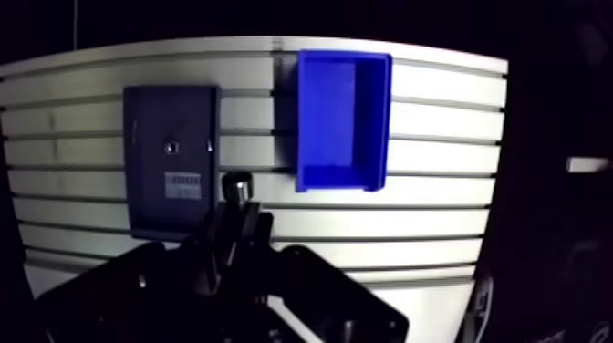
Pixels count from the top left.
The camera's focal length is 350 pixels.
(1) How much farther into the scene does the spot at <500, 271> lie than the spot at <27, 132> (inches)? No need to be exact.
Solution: around 39 inches
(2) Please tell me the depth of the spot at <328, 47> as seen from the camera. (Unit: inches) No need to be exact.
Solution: around 16 inches
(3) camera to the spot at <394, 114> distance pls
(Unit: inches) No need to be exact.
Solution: around 18 inches
